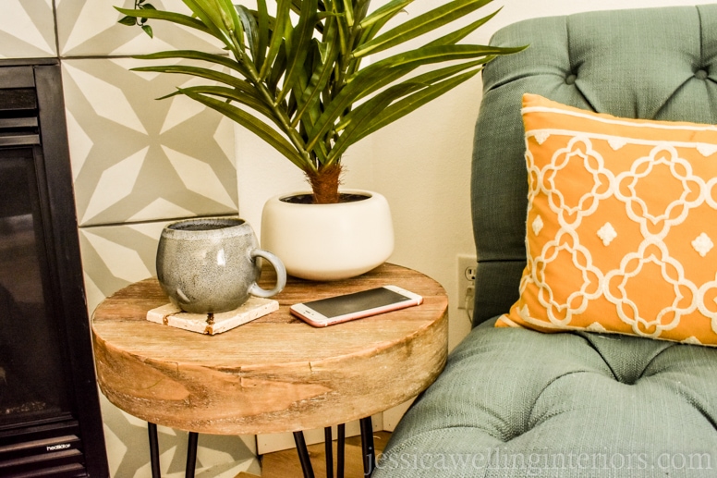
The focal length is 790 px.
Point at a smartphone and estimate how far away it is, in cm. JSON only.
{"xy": [355, 305], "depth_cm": 79.9}
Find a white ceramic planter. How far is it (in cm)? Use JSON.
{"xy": [329, 236], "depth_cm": 85.7}
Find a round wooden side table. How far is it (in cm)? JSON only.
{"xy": [270, 361], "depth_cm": 68.1}
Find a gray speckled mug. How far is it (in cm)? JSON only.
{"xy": [212, 264], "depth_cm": 75.8}
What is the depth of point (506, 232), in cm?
93.7
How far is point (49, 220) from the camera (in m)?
1.07
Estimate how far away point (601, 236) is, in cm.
78.3
